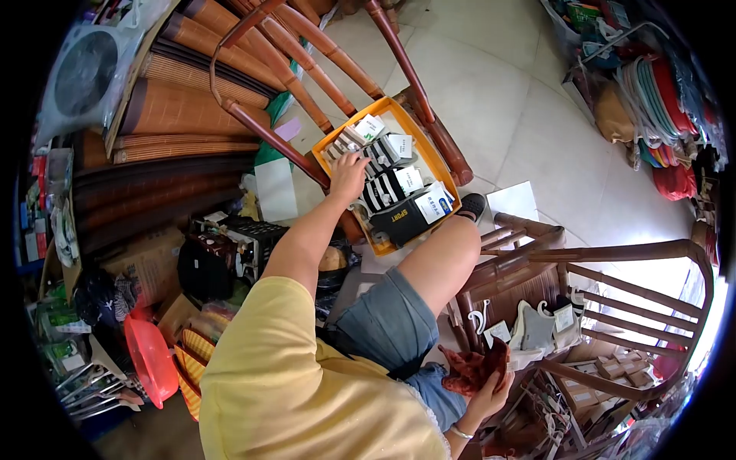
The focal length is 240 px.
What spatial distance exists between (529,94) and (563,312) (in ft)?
2.948

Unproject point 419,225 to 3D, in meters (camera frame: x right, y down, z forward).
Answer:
(0.110, 0.007, 0.558)

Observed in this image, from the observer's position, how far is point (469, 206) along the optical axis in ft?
2.871

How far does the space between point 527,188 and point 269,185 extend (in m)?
1.148

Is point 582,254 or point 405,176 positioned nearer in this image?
point 582,254

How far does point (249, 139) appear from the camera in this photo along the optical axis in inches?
37.64

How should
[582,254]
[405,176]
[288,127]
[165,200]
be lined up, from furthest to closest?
1. [288,127]
2. [165,200]
3. [405,176]
4. [582,254]

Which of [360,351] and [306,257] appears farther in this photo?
[360,351]

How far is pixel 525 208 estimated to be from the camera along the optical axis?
2.726ft

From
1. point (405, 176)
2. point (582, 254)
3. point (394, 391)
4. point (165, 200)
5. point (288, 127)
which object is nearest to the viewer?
point (394, 391)

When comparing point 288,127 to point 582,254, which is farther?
point 288,127

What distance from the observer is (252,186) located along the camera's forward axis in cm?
103.1

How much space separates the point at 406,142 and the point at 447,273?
35.1cm

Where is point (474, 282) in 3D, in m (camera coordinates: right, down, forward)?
(0.233, 0.139, 0.500)

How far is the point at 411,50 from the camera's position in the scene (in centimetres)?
87.1

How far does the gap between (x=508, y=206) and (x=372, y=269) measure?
0.642 m

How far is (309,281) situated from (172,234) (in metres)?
0.796

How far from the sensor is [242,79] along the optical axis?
2.436 feet

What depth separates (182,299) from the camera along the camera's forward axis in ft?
2.043

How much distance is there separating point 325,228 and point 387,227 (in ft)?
0.626

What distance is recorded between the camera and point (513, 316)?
0.493 metres

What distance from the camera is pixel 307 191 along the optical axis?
100.6 centimetres

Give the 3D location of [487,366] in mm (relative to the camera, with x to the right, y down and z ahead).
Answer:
(223, 283, 359)
